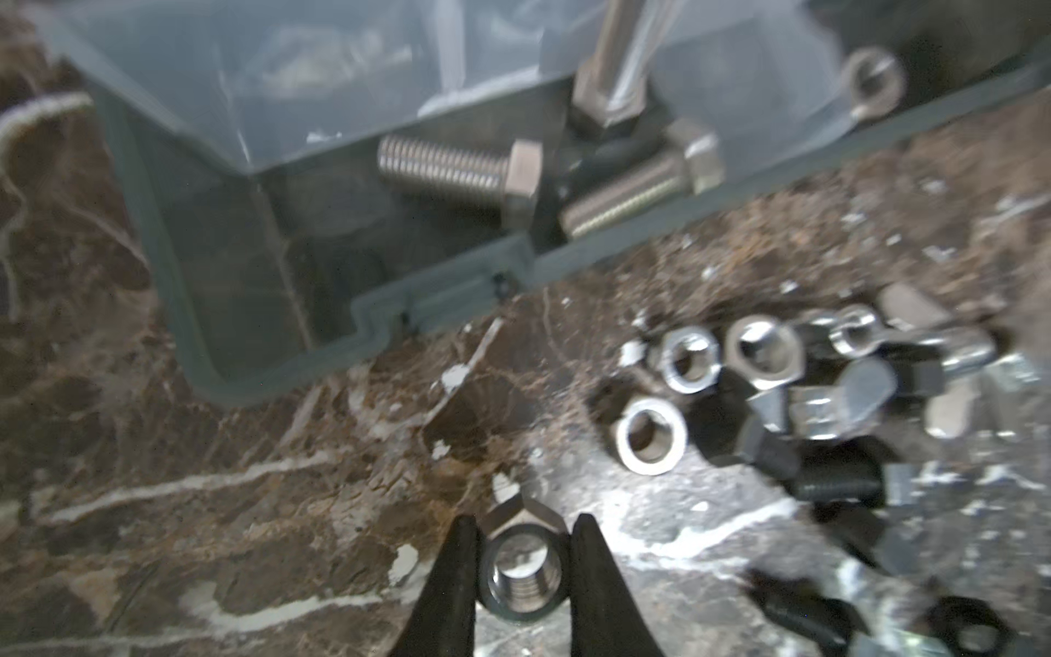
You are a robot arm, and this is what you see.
**Question:** Picture this frame reflected across its vertical center line. On which side of the silver nut @ (684, 357), right or left, does the screw @ (472, 176) land?
**Answer:** right

**Question:** A tight bounding box around the screw @ (472, 176) must grow to also include the silver nut @ (684, 357). Which side edge has to be pushed outward, the left or right one?
**Answer:** right

